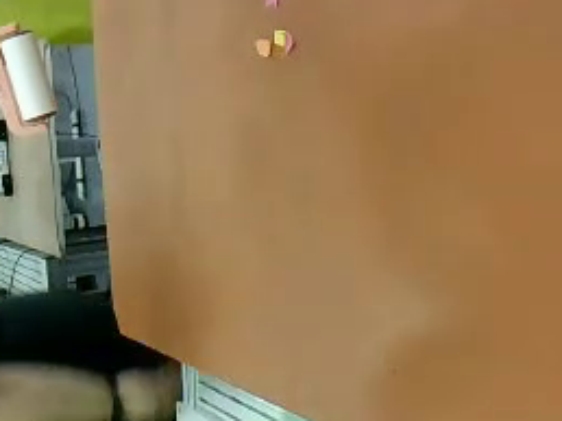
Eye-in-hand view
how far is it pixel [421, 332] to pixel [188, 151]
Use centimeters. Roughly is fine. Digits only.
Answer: 46
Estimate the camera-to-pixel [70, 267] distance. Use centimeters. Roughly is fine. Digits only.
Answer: 206
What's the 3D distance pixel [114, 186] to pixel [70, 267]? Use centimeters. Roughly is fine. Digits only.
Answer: 90
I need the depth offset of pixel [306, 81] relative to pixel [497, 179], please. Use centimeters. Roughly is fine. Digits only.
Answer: 20
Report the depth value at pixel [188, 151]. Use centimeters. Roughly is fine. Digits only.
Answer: 99
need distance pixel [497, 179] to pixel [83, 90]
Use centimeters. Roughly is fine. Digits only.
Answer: 174
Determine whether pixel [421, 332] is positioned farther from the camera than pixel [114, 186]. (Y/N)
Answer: N.
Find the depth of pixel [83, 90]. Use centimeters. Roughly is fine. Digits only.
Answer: 212
